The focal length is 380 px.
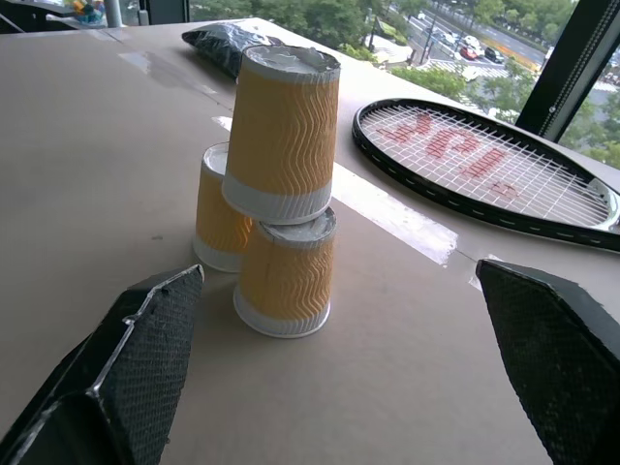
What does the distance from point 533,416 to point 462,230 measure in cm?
34.0

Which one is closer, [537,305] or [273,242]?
[537,305]

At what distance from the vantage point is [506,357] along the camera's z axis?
0.09 meters

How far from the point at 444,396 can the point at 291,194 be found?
0.544 feet

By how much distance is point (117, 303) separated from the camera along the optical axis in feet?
0.25

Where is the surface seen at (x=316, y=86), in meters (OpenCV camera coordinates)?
(0.006, -0.071, 0.187)

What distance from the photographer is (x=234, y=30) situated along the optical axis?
631 millimetres

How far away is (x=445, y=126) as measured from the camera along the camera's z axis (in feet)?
1.84

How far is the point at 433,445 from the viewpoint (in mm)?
222

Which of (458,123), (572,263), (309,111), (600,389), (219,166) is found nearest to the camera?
(600,389)

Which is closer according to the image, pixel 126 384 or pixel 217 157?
pixel 126 384

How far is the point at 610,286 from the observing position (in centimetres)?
35.0

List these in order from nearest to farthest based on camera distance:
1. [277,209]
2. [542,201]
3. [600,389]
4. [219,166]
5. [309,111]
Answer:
[600,389] → [309,111] → [277,209] → [219,166] → [542,201]

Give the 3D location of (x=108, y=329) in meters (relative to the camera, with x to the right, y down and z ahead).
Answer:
(-0.035, 0.018, 0.068)

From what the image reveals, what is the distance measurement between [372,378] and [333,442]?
51mm

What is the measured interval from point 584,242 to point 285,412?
36.3 centimetres

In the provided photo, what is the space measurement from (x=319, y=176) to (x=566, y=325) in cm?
16.2

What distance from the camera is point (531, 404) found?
0.257 feet

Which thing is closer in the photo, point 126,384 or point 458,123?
point 126,384

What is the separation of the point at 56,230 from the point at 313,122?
24.7cm

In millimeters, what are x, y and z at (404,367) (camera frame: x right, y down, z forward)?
(69, 94, 263)

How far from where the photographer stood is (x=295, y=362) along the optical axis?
256 mm

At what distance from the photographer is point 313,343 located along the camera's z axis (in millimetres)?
269
